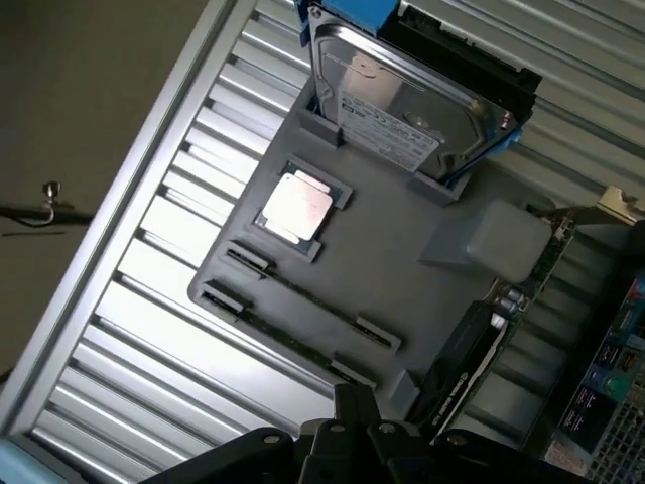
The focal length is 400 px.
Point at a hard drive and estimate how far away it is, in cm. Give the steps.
Pixel: (413, 95)
Endpoints: (311, 38), (502, 140)
Span in pixels = √((502 − 311)² + (140 − 38)²) = 217 px
Real span ≈ 9.8 cm
Distance from the camera = focal length × real span / span in pixels = 400 × 9.8 / 217 = 18.1 cm
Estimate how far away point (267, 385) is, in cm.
31.5
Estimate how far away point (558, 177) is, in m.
0.31
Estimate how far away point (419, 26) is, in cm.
15.9
